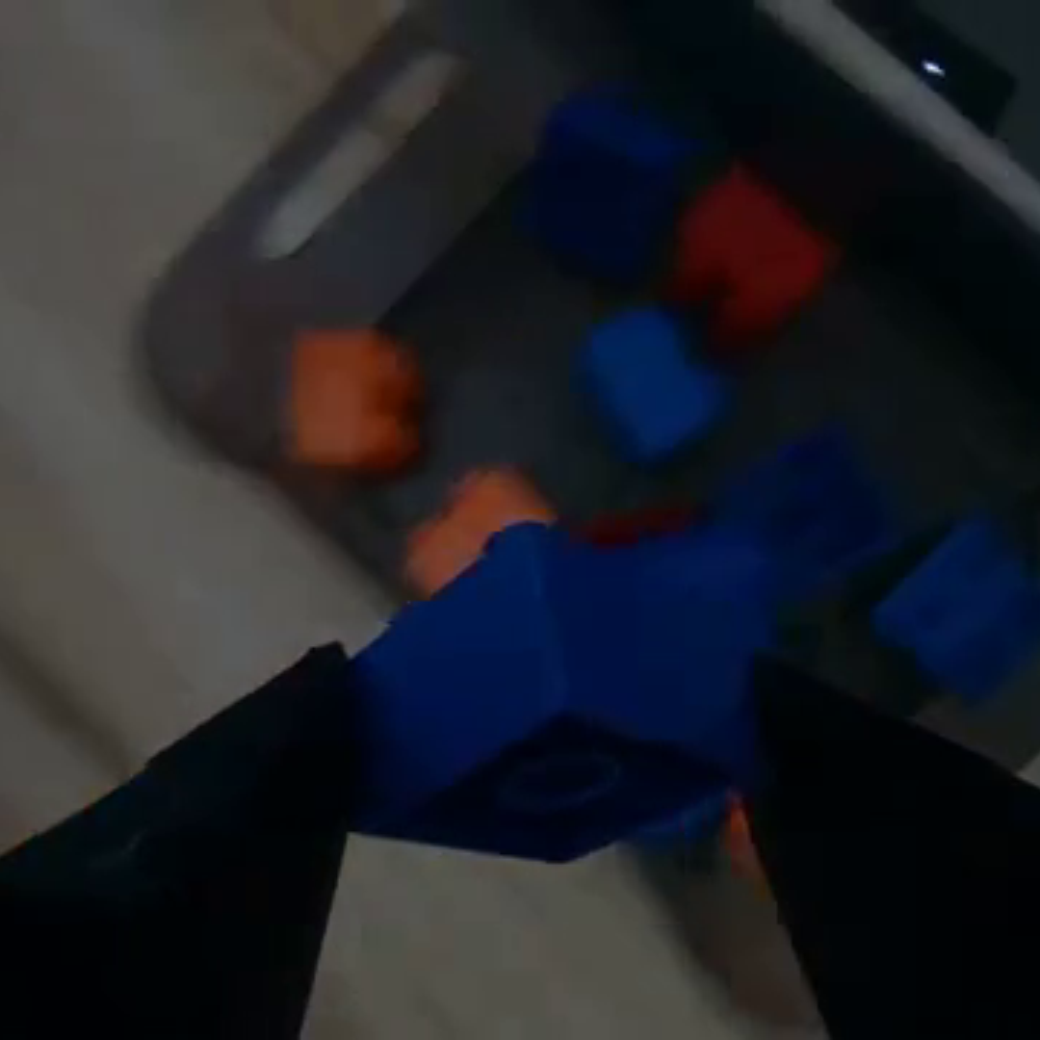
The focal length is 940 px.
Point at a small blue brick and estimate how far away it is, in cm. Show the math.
Position in the image: (969, 611)
Edges: (920, 564), (1022, 666)
Span in the image = √((1022 - 920)² + (666 - 564)²) = 144 px
Actual span ≈ 3.2 cm
Distance = focal length · actual span / span in the image = 940 · 3.2 / 144 = 20.9 cm
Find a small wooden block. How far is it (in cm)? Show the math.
Position in the image: (495, 501)
Edges: (407, 560), (531, 486)
Span in the image = √((531 - 407)² + (560 - 486)²) = 144 px
Actual span ≈ 3.4 cm
Distance = focal length · actual span / span in the image = 940 · 3.4 / 144 = 22.2 cm
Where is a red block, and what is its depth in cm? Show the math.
Position in the image: (752, 261)
Edges: (690, 209), (792, 311)
Span in the image = √((792 - 690)² + (311 - 209)²) = 144 px
Actual span ≈ 3.4 cm
Distance = focal length · actual span / span in the image = 940 · 3.4 / 144 = 22.2 cm
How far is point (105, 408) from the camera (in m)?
0.28
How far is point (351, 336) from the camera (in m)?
0.23
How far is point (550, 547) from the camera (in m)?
0.09
